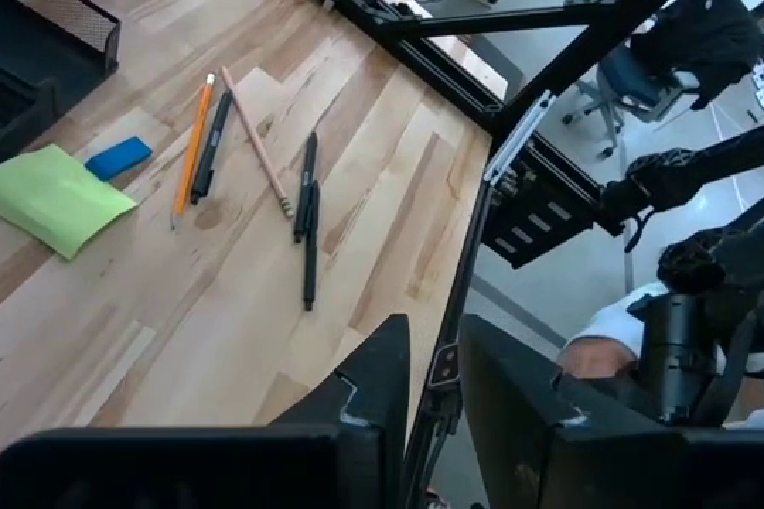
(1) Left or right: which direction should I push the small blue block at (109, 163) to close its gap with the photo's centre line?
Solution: right
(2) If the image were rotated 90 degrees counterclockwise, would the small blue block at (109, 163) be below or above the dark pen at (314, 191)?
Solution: below
